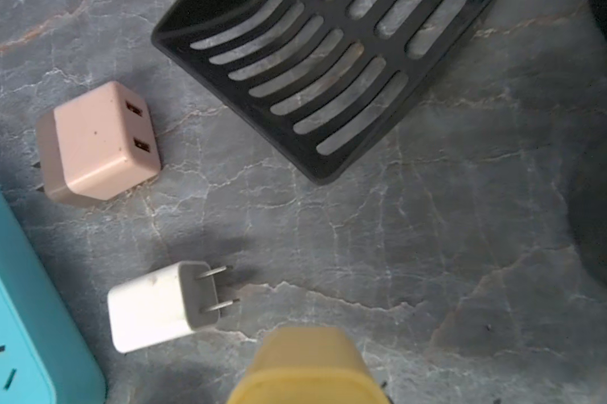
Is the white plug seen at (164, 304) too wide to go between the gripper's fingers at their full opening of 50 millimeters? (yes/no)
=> no
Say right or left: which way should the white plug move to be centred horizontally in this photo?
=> right
